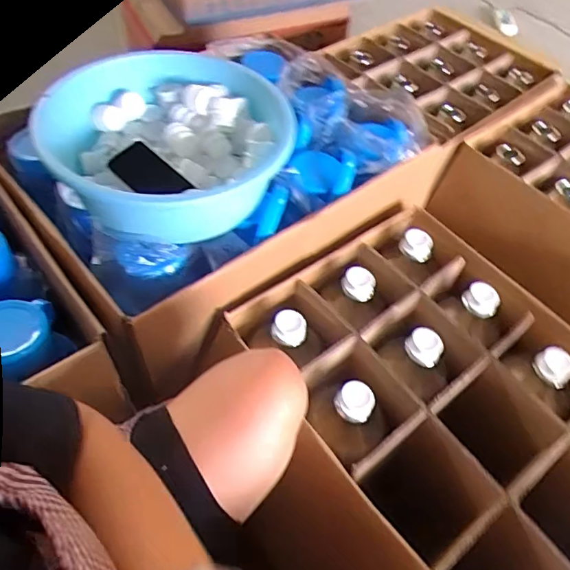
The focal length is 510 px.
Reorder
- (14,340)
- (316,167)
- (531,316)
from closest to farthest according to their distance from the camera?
1. (14,340)
2. (531,316)
3. (316,167)

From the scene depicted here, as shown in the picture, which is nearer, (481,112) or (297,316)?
(297,316)

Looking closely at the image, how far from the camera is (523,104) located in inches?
48.41

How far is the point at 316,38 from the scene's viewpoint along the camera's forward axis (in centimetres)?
152.2

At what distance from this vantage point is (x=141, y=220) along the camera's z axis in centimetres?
67.2

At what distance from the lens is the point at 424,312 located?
2.740ft

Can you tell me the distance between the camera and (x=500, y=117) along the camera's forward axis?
1.18m

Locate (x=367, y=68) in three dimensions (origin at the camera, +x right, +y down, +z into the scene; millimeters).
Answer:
(218, -575, 1346)

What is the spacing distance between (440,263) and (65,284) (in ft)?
2.07

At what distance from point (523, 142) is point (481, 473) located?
2.751ft

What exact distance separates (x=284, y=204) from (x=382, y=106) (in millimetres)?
327

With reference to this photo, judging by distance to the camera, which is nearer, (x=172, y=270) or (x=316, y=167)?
(x=172, y=270)

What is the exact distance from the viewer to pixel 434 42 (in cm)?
140.7

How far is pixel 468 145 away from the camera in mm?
1135

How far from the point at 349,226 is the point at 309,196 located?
9.3 cm

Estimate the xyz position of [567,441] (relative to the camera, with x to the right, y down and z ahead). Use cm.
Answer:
(38.6, 21.3, 69.2)

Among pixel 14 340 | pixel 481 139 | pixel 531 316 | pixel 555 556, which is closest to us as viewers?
pixel 555 556

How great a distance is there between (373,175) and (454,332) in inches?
12.42

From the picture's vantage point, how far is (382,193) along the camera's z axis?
3.063 feet

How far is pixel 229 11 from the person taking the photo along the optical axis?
4.425ft

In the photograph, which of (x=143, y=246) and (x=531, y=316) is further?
(x=531, y=316)

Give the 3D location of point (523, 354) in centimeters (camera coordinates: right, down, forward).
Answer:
(41.5, 12.0, 88.2)

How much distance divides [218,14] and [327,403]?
1.18 m
